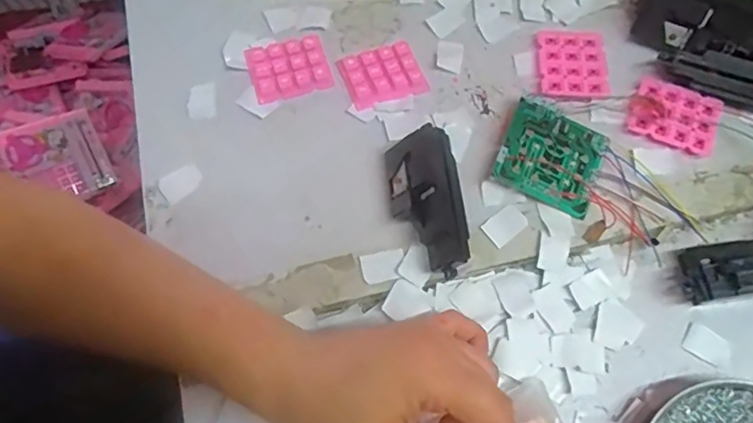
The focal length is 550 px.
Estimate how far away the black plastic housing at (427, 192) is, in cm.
36.7
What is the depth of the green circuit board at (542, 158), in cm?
39.4
